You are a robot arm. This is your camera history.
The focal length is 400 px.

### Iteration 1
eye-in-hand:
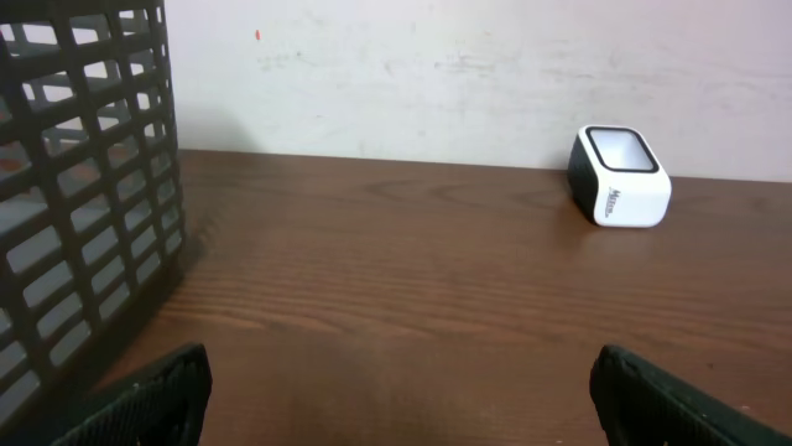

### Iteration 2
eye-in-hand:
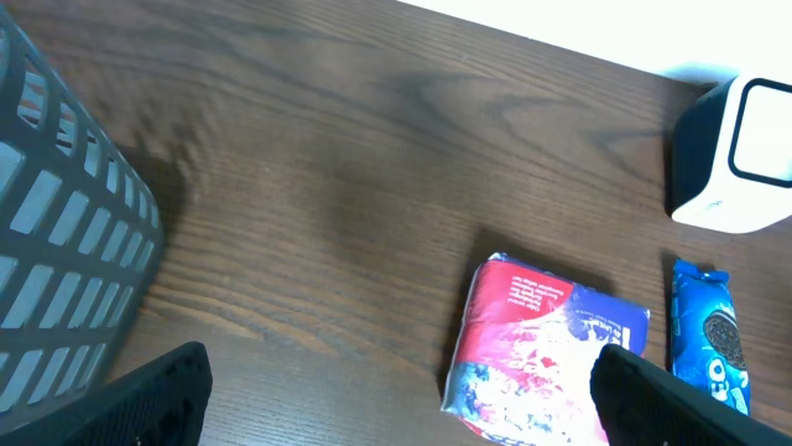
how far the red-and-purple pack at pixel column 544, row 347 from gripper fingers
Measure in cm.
Approximately 21.3 cm
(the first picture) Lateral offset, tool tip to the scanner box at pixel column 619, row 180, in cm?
25.0 cm to the right
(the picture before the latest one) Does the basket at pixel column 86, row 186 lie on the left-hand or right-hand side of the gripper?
Left
